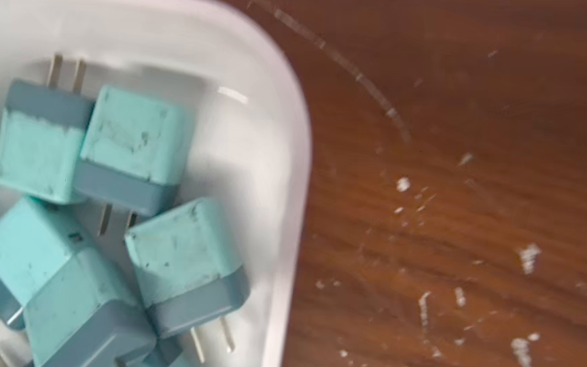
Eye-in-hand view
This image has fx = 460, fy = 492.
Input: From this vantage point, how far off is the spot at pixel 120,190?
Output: 0.173 meters from the camera.
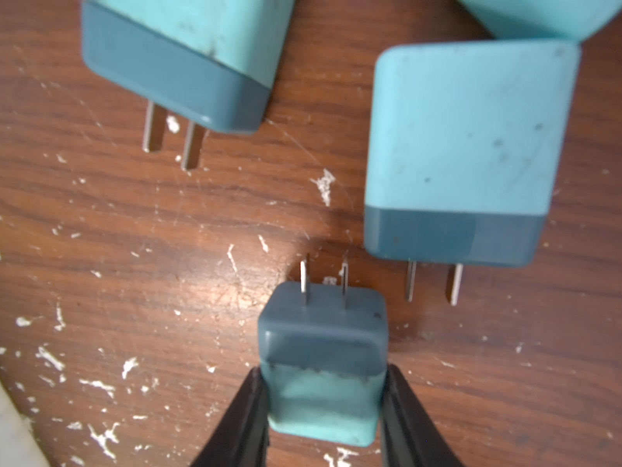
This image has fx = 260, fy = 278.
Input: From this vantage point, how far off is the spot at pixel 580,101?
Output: 0.073 meters from the camera.
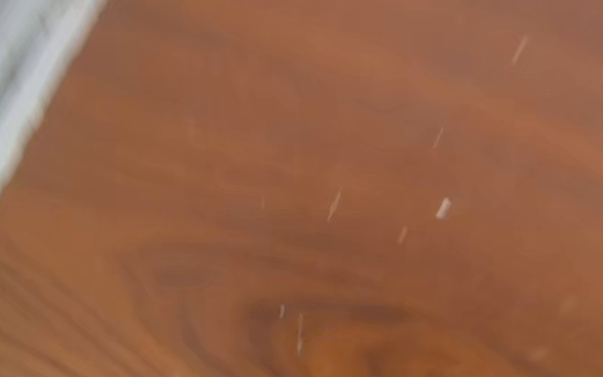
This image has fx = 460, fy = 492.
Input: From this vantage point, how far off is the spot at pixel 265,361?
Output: 0.160 meters from the camera.
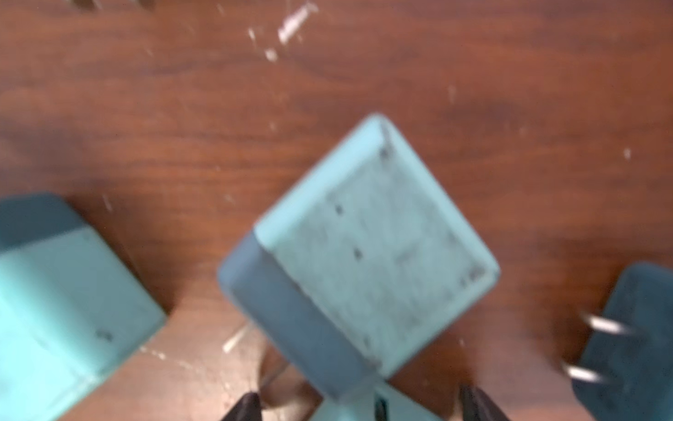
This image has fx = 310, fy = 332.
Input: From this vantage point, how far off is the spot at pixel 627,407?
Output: 0.070 meters from the camera.
